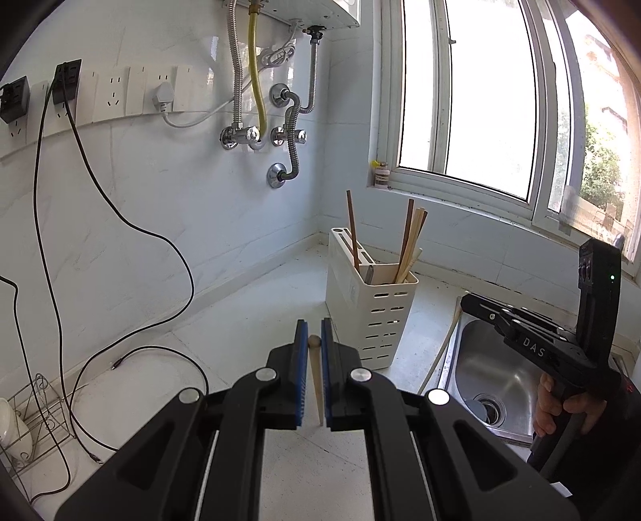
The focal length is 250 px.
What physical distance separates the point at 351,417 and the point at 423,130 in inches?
30.86

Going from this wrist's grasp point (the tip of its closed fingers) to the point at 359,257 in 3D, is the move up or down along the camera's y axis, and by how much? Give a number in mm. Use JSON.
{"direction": "up", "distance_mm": 53}

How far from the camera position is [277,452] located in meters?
0.245

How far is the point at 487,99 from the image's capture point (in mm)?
464

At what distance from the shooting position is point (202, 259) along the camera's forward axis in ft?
1.533

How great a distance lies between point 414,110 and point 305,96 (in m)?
0.335

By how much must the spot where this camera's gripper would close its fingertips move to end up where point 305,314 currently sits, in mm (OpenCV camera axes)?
(-24, 57, 373)

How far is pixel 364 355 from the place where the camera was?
0.348 m

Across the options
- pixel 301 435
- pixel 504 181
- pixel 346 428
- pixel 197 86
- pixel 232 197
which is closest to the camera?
pixel 346 428

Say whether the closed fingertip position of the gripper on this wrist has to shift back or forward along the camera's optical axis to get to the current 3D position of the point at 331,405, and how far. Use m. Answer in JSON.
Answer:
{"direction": "back", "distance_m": 0.062}

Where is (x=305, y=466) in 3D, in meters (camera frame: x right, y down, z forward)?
(-0.014, 0.240, 0.230)

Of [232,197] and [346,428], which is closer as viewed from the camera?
[346,428]

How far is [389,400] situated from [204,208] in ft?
1.534

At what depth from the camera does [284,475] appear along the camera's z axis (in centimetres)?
21.6

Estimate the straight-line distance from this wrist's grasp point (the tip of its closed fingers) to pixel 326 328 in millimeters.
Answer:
15

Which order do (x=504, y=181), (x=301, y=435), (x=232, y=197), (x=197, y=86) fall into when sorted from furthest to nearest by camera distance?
(x=504, y=181) → (x=232, y=197) → (x=197, y=86) → (x=301, y=435)

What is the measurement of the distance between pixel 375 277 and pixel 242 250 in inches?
13.41

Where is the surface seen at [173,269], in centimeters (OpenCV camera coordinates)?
(-27.3, 0.1, 41.3)

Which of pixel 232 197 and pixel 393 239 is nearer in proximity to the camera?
pixel 232 197

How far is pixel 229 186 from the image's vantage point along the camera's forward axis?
0.467 metres

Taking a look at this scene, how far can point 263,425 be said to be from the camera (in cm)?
6.7

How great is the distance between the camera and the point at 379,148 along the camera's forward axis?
670 mm

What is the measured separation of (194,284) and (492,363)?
2.518 feet

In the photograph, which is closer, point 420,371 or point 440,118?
point 420,371

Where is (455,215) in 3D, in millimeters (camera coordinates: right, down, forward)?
(368, -143, 573)

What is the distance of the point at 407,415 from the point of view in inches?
2.51

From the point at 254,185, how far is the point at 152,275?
29.7cm
